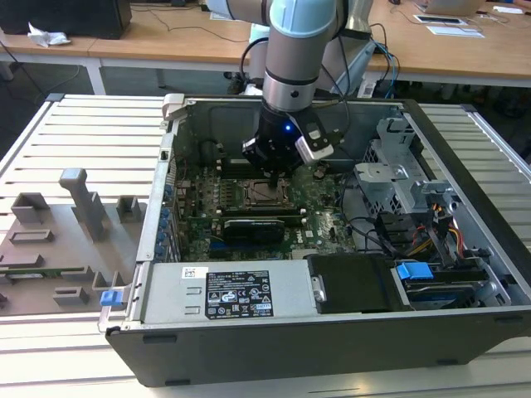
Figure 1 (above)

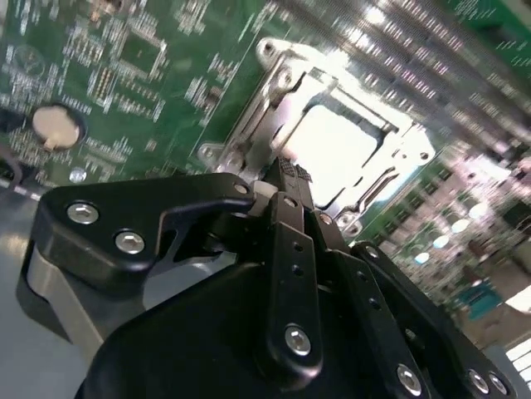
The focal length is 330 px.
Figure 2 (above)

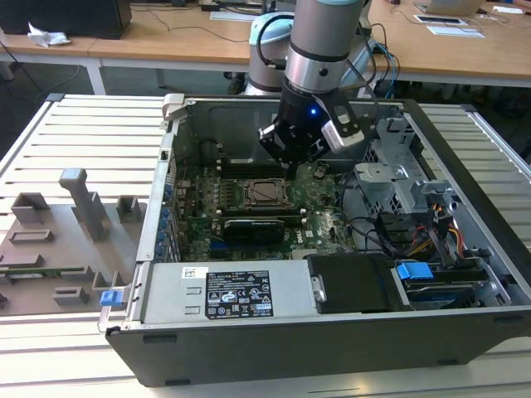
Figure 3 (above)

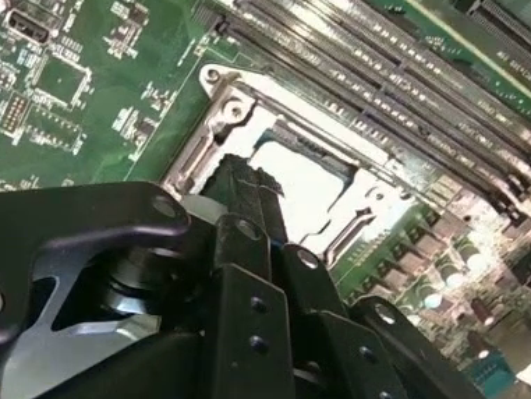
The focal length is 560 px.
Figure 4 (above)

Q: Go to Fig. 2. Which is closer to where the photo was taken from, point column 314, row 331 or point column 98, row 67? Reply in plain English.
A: Measured from the camera, the closer of point column 314, row 331 and point column 98, row 67 is point column 314, row 331.
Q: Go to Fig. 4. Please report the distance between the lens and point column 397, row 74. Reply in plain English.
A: The distance from the camera to point column 397, row 74 comes out to 20.5 centimetres.
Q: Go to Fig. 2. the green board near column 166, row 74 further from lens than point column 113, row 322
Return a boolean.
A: true
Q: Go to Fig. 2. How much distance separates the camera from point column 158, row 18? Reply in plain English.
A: Point column 158, row 18 has a depth from the camera of 13.2 centimetres.
